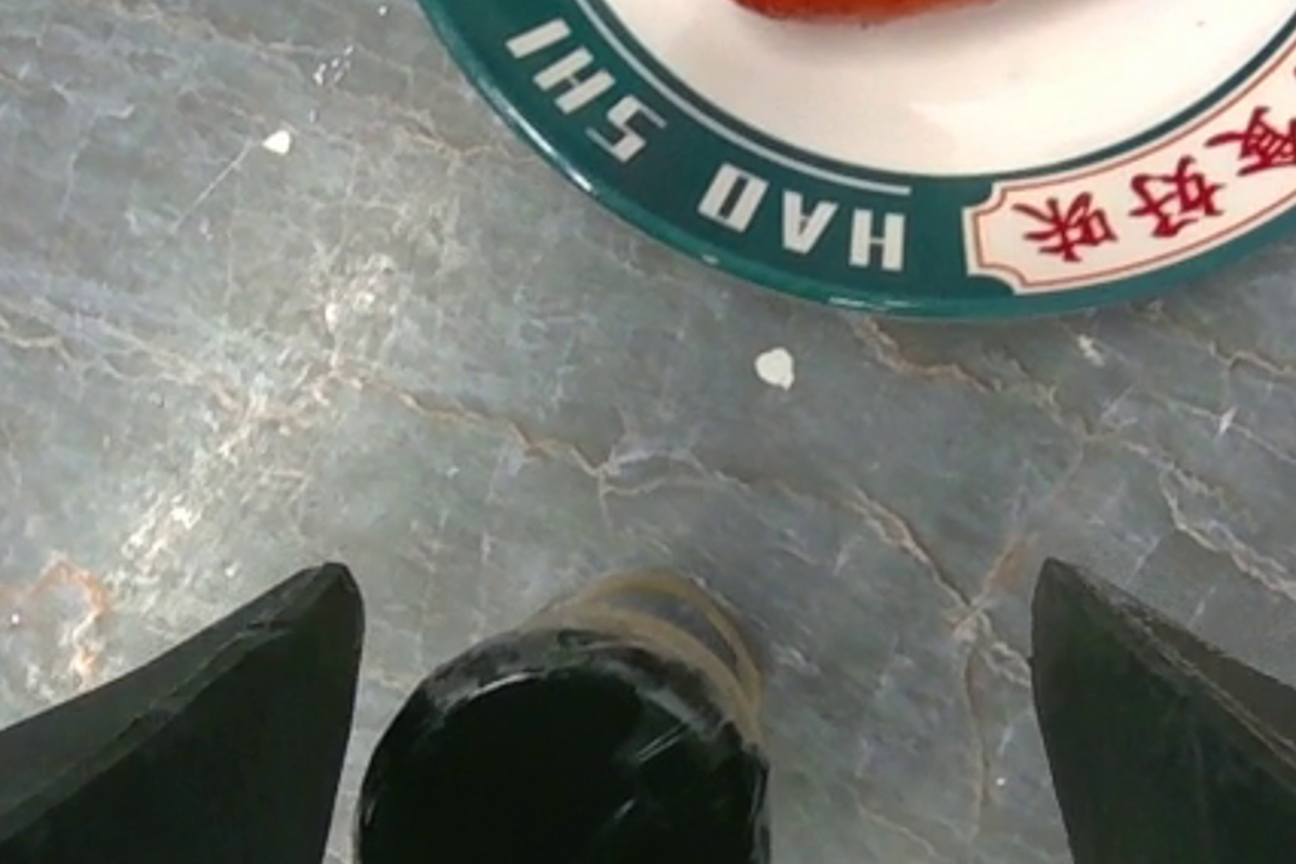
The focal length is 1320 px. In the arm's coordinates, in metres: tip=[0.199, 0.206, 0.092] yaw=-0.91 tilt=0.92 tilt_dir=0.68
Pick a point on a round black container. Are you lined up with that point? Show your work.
Round black container: at (564, 783)
Where the gripper would land if lowered vertically: (713, 554)
Offset right in the picture ≈ -0.012 m
Offset up in the picture ≈ -0.017 m
Picture right, in the arm's axes = (cos(yaw), sin(yaw)) = (cos(-0.91), sin(-0.91)) = (0.614, -0.790)
Picture up, in the arm's axes = (-sin(yaw), cos(yaw)) = (0.790, 0.614)
Move = offset right * picture right + offset up * picture up = -0.012 * (0.614, -0.790) + (-0.017) * (0.790, 0.614) = (-0.021, -0.001) m
Goal = tip + move = (0.199, 0.206) + (-0.021, -0.001) = (0.178, 0.205) m
Length of the move = sqrt((-0.021)^2 + (-0.001)^2) = 0.021 m
Lined up (within 0.02 m)? 0.021 >= 0.02, so no
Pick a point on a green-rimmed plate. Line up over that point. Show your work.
Green-rimmed plate: at (1020, 153)
Where the gripper would land if lowered vertically: (713, 554)
Offset right in the picture ≈ 0.052 m
Offset up in the picture ≈ 0.069 m
Picture right, in the arm's axes = (cos(yaw), sin(yaw)) = (cos(-0.91), sin(-0.91)) = (0.614, -0.790)
Picture up, in the arm's axes = (-sin(yaw), cos(yaw)) = (0.790, 0.614)
Move = offset right * picture right + offset up * picture up = 0.052 * (0.614, -0.790) + 0.069 * (0.790, 0.614) = (0.086, 0.001) m
Goal = tip + move = (0.199, 0.206) + (0.086, 0.001) = (0.285, 0.207) m
Length of the move = sqrt(0.086^2 + 0.001^2) = 0.086 m
Lined up to begin with (within 0.02 m)? 0.086 >= 0.02, so no
